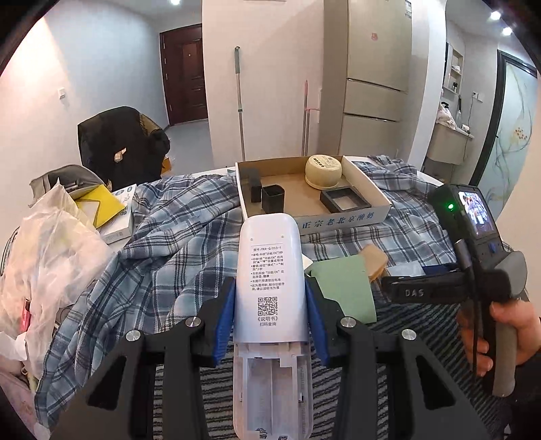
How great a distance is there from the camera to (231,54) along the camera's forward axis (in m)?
1.15

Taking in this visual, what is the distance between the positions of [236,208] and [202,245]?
0.09m

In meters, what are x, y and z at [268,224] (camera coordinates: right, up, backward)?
(-0.001, 0.002, -0.133)

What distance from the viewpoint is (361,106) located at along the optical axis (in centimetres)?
111.9

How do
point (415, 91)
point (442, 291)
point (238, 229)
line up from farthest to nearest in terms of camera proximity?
1. point (415, 91)
2. point (238, 229)
3. point (442, 291)

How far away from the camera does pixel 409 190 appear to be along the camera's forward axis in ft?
1.30

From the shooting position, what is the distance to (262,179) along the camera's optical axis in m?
0.41

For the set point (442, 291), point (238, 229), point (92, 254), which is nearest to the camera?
point (442, 291)

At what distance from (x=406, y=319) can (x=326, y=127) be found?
163.9 centimetres

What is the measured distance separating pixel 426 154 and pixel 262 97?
1.63 meters

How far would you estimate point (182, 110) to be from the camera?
348.6 cm

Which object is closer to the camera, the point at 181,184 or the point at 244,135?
the point at 181,184

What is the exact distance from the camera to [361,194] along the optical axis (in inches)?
15.13

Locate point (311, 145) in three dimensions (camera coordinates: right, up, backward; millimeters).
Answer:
(371, 753, -1762)

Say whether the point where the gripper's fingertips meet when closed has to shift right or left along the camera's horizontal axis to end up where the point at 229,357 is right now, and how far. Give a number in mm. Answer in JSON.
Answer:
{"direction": "left", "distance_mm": 37}

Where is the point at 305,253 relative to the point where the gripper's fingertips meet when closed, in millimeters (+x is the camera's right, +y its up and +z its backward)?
(48, 1, -150)

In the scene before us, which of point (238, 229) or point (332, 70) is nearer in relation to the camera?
point (238, 229)

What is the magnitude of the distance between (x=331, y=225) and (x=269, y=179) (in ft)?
0.57

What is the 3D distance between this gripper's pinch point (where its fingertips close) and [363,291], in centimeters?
13.2

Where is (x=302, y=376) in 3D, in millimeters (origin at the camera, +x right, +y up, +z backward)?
(15, -69, -79)

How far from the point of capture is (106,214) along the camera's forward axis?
30.2 cm

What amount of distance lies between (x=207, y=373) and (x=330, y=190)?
33.5cm

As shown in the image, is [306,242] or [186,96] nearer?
[306,242]

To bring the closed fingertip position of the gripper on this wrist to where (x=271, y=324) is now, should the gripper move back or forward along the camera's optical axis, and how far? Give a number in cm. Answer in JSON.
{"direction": "back", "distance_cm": 3.7}

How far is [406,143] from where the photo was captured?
1461mm

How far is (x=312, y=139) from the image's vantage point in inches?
68.07

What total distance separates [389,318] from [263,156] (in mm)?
1771
